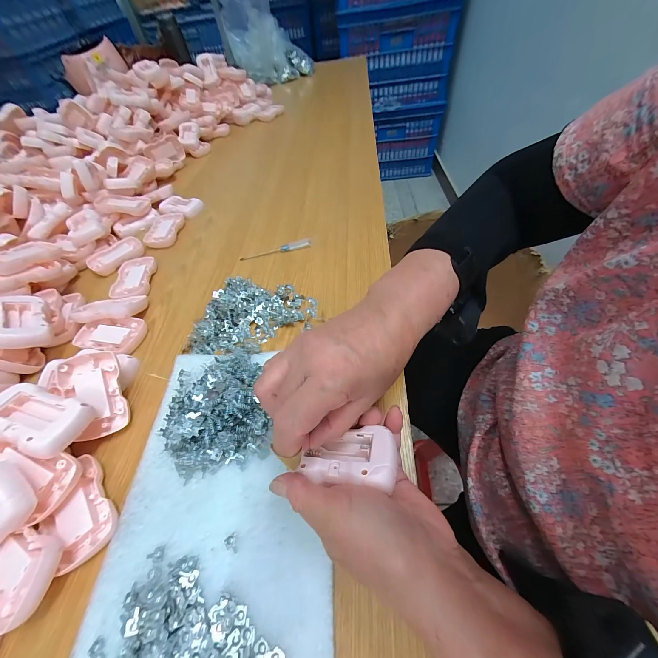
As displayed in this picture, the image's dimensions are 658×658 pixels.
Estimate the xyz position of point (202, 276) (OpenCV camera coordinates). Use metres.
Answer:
(-0.204, -0.084, 0.450)

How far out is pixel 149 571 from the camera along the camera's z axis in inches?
8.75

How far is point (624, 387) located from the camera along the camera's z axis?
185mm

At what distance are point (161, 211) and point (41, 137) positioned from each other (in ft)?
1.05

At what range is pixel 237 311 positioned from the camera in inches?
14.70

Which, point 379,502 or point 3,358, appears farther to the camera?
point 3,358

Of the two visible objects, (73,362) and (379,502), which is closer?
(379,502)

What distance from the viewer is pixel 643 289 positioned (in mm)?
180

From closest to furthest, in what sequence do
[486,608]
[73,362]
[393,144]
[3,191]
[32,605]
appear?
[486,608]
[32,605]
[73,362]
[3,191]
[393,144]

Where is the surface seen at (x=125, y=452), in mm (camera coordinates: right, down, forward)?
(-210, 128, 289)

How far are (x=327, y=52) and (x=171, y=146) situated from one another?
1660mm

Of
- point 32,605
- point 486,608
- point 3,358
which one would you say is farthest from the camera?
point 3,358

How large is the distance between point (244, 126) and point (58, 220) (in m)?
0.62

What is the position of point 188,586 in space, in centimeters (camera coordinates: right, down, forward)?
(-10.7, 19.6, 21.3)

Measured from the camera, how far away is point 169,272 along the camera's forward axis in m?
0.47

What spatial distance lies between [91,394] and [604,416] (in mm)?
453

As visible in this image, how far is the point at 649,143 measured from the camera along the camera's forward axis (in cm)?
18.4

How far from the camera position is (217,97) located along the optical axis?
0.87 meters

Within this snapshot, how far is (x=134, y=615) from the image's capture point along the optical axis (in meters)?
0.21

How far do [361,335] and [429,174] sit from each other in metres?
2.24

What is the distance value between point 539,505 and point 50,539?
1.321 feet

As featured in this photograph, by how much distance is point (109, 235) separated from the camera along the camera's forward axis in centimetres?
53.4

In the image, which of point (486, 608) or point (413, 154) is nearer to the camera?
point (486, 608)
